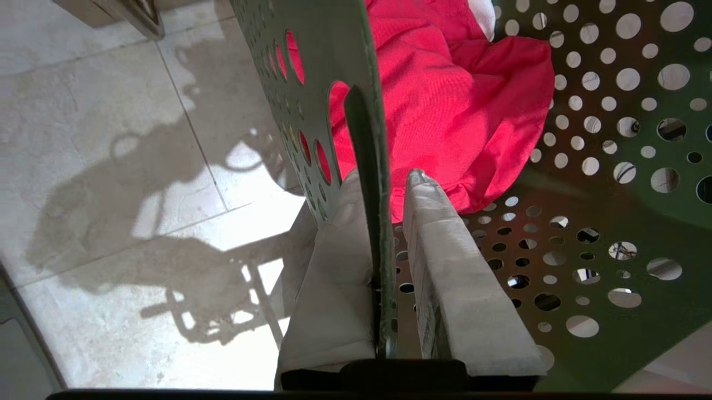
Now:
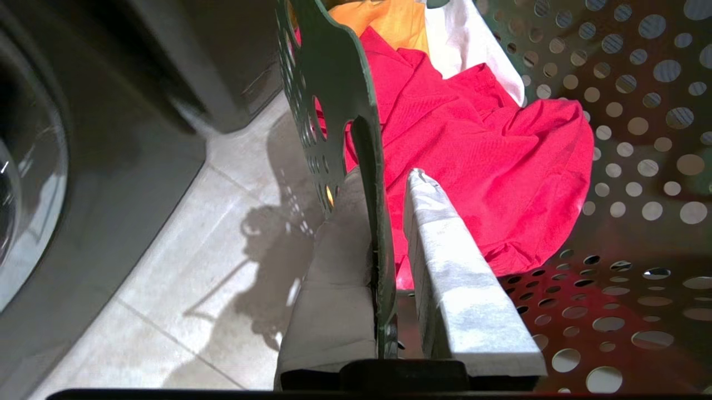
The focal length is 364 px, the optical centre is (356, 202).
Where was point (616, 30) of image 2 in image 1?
out of view
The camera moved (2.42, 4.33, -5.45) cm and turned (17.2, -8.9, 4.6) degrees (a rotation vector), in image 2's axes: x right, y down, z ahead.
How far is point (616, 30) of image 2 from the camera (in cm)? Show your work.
Match in image 1: out of view, so can't triangulate
Estimated depth ≈ 28.3 cm
